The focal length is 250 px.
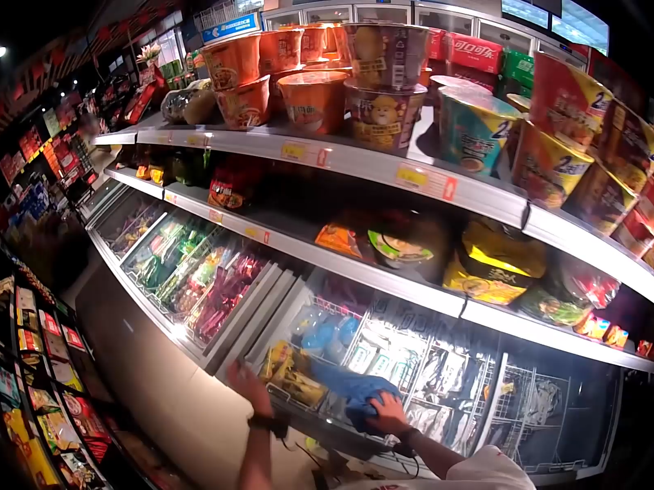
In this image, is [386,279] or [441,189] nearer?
[441,189]

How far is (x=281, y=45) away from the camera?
1.421ft

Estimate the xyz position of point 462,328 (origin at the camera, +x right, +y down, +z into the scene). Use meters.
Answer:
(0.579, 0.362, 0.926)

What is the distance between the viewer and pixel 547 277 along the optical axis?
1.289 ft

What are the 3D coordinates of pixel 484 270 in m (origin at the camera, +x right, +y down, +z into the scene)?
(0.317, 0.053, 0.432)

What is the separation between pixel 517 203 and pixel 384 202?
42.8cm

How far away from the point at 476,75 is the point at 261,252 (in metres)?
1.226

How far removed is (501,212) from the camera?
0.317 metres

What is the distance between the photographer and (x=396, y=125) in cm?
34.6

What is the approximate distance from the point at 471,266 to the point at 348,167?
309mm

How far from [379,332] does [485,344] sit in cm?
48.4

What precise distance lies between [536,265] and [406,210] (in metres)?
0.382

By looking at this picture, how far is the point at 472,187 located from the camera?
330 mm

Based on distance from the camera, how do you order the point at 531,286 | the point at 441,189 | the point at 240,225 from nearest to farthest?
the point at 441,189 < the point at 531,286 < the point at 240,225

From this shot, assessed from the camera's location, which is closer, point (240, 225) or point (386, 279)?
point (386, 279)

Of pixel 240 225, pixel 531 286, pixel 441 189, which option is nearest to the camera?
pixel 441 189

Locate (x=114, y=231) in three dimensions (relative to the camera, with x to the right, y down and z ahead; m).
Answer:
(-1.808, -0.108, 1.565)

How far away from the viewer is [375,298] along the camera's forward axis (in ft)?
3.552

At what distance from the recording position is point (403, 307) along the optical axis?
3.622 feet

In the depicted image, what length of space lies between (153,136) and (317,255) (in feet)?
2.206

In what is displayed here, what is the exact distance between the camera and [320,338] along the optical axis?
1049 mm

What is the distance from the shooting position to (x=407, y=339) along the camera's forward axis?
989 mm
